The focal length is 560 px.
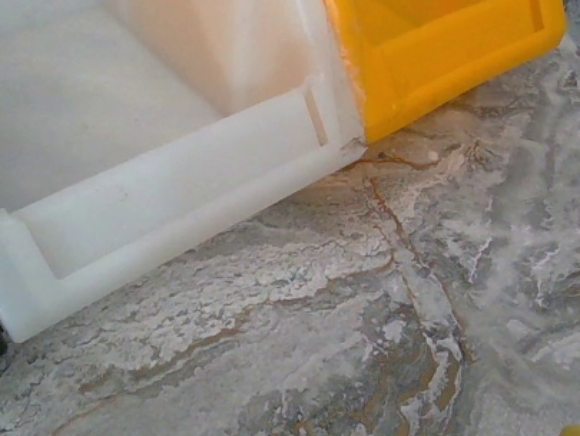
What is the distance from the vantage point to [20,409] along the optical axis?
147 millimetres

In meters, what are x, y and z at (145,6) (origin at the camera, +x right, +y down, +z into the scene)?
(-0.064, -0.093, 0.249)

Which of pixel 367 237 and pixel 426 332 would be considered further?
pixel 367 237

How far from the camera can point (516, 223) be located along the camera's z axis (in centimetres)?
20.9

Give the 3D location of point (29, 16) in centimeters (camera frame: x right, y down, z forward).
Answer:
(-12.4, -9.6, 26.5)

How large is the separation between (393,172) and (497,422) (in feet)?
0.331

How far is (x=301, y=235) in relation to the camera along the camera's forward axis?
196 millimetres

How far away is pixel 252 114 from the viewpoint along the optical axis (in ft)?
0.542

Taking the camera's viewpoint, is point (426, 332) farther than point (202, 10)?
No

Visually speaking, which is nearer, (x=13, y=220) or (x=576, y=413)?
(x=13, y=220)

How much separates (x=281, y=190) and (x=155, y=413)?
2.93 inches

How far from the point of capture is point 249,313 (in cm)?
17.3

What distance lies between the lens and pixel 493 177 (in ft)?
0.737

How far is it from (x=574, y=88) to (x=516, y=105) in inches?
1.44

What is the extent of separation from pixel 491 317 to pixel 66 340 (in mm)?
132

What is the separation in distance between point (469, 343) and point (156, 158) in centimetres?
10.9

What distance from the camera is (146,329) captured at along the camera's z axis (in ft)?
0.546

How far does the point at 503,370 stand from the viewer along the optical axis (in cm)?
16.8

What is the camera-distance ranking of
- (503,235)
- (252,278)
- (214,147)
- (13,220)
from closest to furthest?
1. (13,220)
2. (214,147)
3. (252,278)
4. (503,235)

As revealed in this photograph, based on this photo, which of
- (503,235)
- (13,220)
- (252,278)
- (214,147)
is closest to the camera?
(13,220)

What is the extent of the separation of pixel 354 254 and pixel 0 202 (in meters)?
0.125

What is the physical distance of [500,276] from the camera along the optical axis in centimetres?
19.2

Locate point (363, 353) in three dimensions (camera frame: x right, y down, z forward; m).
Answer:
(0.022, 0.041, 0.168)
